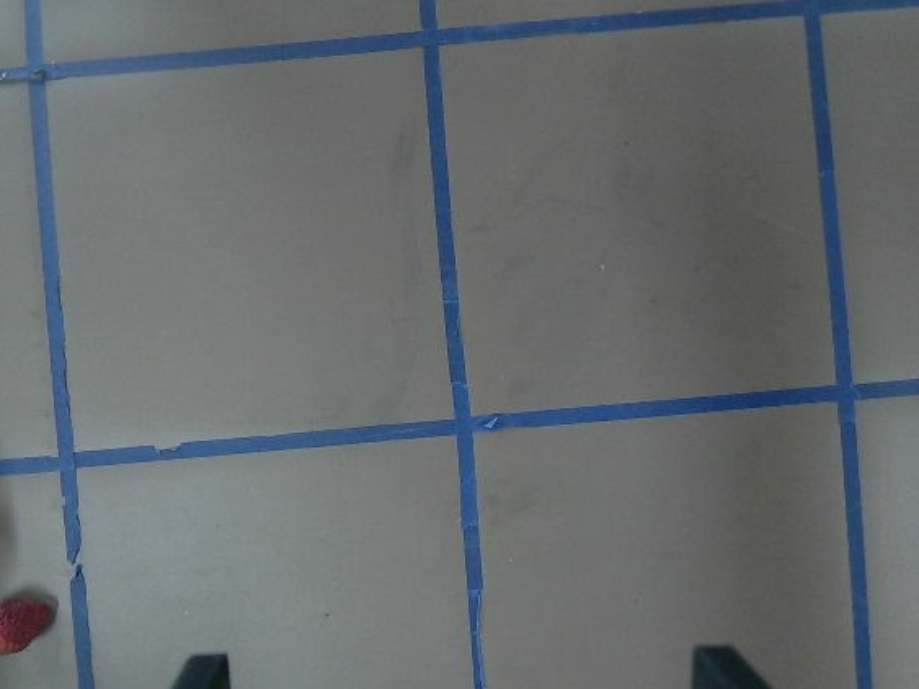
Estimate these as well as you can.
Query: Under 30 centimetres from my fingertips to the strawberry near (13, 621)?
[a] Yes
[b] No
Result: b
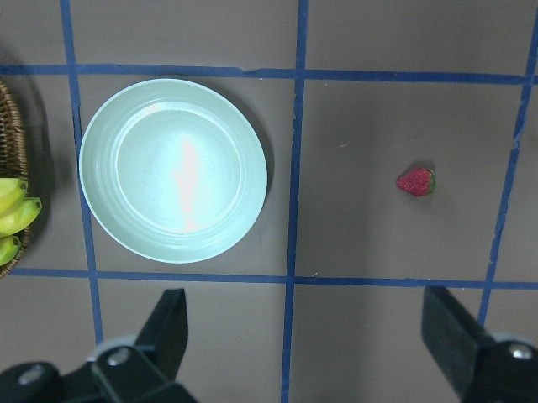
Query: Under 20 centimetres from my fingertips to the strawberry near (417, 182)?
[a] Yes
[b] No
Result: b
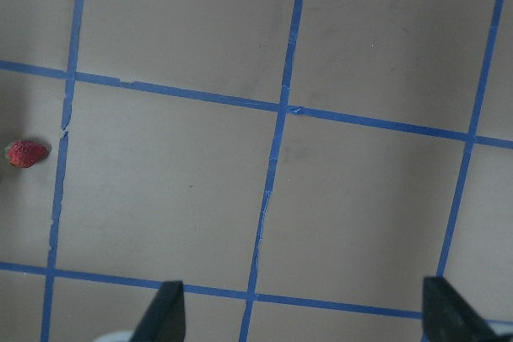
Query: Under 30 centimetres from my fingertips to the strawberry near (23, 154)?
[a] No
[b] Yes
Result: a
